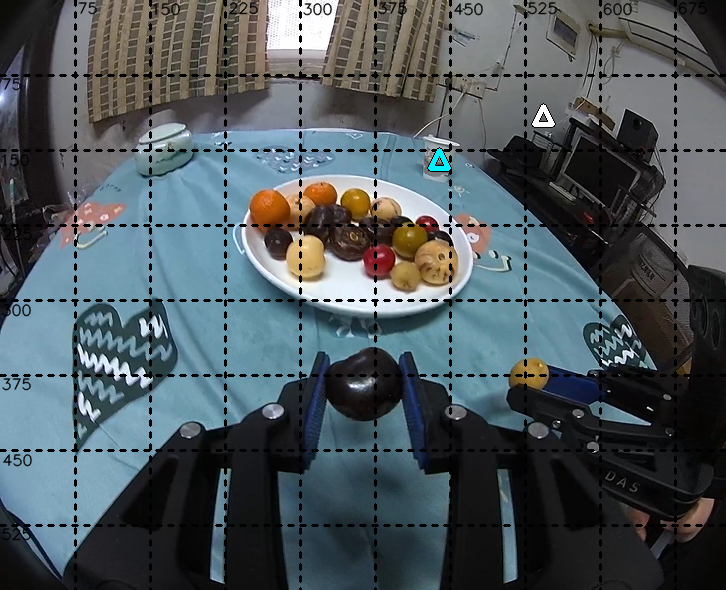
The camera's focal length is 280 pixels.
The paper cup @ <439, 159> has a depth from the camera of 478 millimetres.
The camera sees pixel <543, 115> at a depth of 1060 millimetres.
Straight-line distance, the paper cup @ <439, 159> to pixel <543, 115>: 1233 millimetres.
